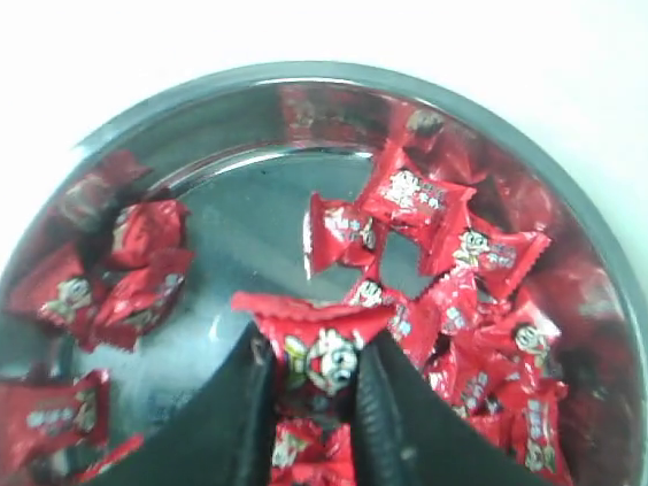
* **the bowl z distance from camera:** 0.221 m.
* **the candy at (147, 228) z distance from camera:** 0.203 m.
* **range the candy at (147, 228) to the bowl at (243, 141):** 0.049 m.
* **the candy at (147, 228) width estimate:** 0.024 m.
